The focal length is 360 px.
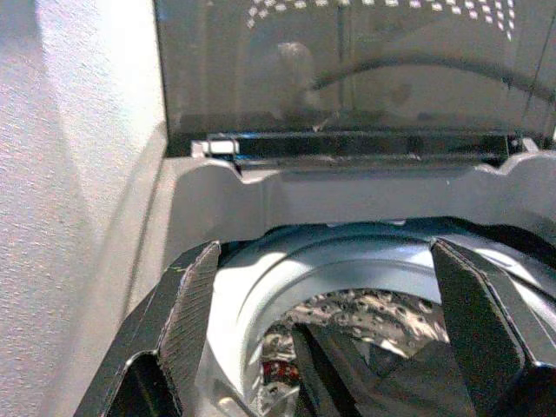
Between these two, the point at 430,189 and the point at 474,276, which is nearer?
the point at 474,276

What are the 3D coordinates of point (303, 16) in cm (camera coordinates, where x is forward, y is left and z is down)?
(30.9, -1.9, -16.6)

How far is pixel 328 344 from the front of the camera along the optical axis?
41.2 centimetres

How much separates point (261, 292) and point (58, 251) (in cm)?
23.7

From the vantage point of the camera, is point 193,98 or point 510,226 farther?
point 510,226

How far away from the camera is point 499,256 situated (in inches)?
17.40

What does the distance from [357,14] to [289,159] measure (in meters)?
0.144

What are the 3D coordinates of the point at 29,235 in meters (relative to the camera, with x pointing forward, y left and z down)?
(0.351, 0.252, 0.029)

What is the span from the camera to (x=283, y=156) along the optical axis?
1.150 feet

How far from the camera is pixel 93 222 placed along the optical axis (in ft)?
1.624

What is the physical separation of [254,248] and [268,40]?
0.740 feet

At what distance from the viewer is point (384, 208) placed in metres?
0.396

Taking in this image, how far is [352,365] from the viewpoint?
397 millimetres

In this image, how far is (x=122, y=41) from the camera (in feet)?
1.376

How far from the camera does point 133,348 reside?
66 mm

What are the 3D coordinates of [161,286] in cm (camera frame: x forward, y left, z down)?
(8.2, 2.8, 1.8)

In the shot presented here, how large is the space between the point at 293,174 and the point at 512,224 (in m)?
0.270

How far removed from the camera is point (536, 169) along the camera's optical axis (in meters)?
0.377

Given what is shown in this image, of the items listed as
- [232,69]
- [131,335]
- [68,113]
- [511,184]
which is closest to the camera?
[131,335]

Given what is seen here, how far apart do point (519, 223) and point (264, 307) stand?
31.0 cm

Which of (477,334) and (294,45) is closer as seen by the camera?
(477,334)

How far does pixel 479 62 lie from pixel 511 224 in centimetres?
18.8

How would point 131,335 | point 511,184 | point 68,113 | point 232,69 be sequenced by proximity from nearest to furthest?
point 131,335, point 232,69, point 511,184, point 68,113
